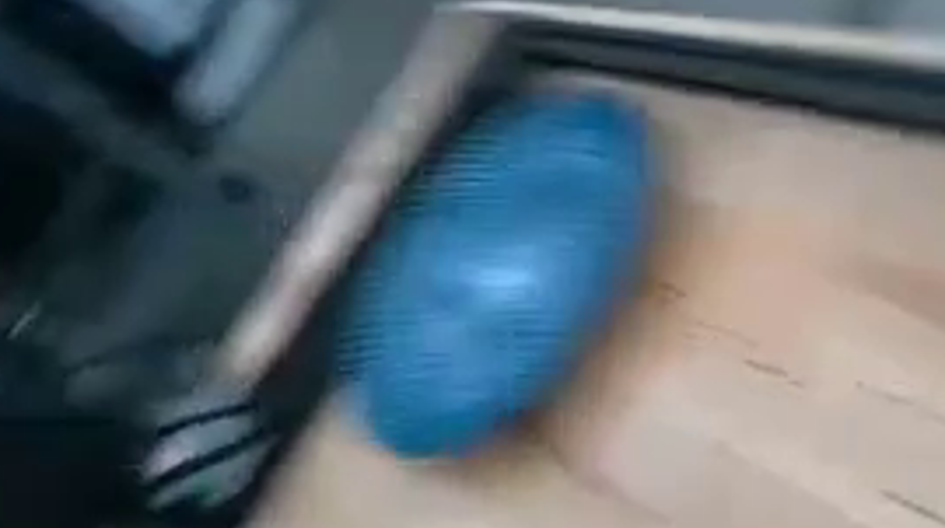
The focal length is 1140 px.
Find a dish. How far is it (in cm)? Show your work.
Position in the image: (495, 267)
Endpoints: (376, 439), (621, 103)
Span in pixels = √((621 - 376)² + (439 - 103)²) = 416 px
Actual span ≈ 21.6 cm
Depth = focal length × actual span / span in pixels = 1140 × 21.6 / 416 = 59.2 cm
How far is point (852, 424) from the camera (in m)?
0.406
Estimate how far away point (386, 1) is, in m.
3.281
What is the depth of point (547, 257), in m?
0.595
